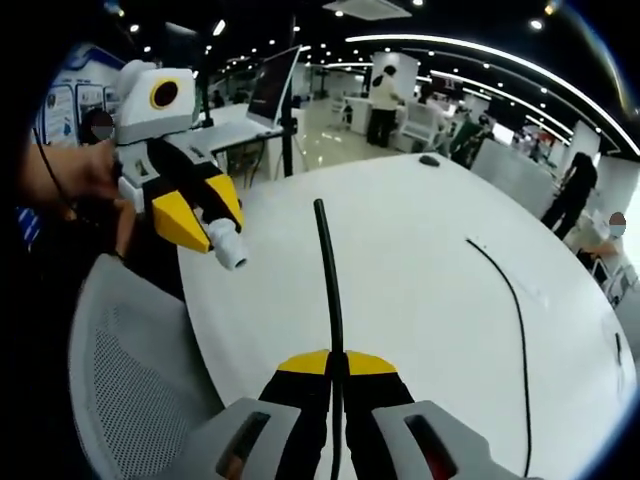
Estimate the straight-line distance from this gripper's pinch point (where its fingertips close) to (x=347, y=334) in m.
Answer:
0.154

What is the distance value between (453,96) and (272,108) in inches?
133.33

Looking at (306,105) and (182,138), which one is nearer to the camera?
(182,138)

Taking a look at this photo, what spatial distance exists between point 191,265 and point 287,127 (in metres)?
0.504

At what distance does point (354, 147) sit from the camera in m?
3.157

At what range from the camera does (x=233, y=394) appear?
191 millimetres

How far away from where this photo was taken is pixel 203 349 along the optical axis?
227mm

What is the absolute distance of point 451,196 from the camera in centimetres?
59.4

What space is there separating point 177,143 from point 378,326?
32.0 cm

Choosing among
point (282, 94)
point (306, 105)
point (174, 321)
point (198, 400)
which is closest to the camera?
point (198, 400)

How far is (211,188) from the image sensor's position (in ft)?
0.414

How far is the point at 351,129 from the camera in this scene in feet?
12.265

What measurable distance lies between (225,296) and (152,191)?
0.762 ft

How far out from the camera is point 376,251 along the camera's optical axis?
387 mm

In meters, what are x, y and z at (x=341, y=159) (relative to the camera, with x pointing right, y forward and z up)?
(0.164, 2.701, 1.208)

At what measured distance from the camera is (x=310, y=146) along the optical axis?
307.4cm

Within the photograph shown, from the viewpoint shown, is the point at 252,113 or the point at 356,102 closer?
the point at 252,113

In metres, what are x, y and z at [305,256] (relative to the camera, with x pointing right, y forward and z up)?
(-0.041, 0.365, -0.014)

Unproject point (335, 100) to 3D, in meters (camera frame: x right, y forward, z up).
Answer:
(0.139, 4.011, 3.403)

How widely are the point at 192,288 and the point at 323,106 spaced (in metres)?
5.359

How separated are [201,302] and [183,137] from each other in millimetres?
241

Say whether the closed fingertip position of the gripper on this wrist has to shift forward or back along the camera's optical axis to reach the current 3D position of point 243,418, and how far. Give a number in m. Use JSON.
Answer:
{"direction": "back", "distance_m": 0.081}

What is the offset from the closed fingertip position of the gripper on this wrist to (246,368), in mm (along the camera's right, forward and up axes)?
(-108, 94, -89)

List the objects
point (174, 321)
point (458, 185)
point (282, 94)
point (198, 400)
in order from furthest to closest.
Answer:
point (458, 185) → point (282, 94) → point (174, 321) → point (198, 400)

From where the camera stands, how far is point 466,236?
447 millimetres

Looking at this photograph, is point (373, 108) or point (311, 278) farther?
point (373, 108)

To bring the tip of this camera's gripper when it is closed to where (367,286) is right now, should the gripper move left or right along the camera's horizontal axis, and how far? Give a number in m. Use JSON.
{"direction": "right", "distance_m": 0.056}
